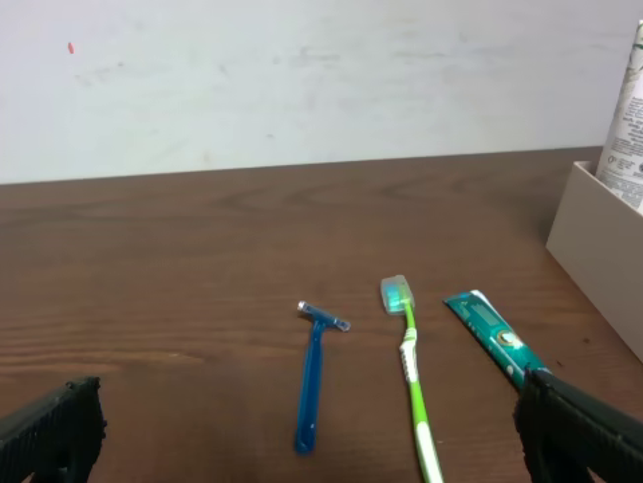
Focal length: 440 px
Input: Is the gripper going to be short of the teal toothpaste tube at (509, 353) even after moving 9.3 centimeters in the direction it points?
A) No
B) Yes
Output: B
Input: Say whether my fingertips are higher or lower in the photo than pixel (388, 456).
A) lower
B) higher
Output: B
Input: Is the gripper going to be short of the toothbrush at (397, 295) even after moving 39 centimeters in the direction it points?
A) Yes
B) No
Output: B
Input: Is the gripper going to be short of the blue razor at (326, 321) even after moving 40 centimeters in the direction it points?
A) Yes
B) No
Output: B
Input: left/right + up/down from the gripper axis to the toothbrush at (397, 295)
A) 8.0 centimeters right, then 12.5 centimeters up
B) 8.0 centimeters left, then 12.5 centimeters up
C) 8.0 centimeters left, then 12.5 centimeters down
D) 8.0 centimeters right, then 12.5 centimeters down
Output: D
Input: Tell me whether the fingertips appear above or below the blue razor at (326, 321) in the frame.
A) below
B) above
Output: A
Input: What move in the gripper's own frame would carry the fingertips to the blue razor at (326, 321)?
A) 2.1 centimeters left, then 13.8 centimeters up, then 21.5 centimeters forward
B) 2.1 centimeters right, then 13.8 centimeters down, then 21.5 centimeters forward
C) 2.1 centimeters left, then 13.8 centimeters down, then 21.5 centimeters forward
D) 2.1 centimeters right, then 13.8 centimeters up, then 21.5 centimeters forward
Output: B
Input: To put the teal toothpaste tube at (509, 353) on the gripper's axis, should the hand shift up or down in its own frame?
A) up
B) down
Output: B
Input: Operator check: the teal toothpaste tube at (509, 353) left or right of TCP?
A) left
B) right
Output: B
